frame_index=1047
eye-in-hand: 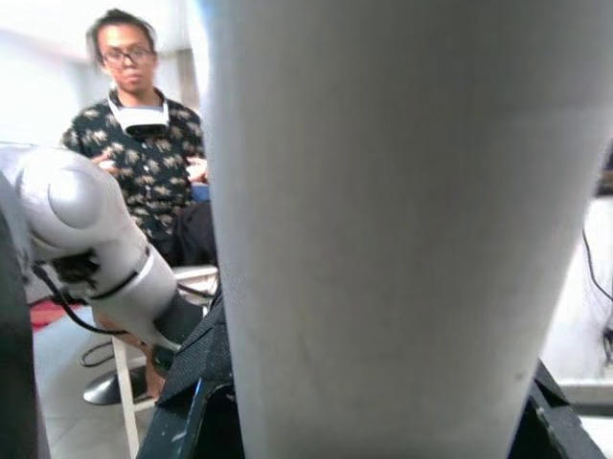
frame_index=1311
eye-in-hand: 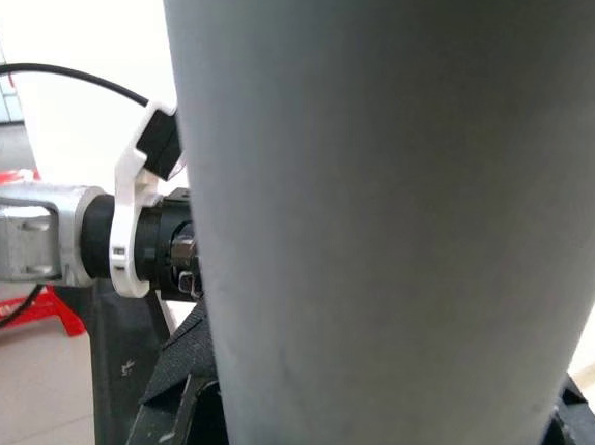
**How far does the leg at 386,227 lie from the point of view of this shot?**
0.042 m

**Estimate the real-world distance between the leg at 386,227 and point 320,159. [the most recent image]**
0.009 m

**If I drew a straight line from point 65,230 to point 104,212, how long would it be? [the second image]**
0.022 m

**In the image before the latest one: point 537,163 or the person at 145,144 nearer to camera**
point 537,163

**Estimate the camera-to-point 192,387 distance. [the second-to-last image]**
0.063 m

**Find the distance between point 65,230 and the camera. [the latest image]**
0.231 m

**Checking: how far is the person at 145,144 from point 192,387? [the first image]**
1.350 m

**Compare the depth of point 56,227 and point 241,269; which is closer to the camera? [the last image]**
point 241,269

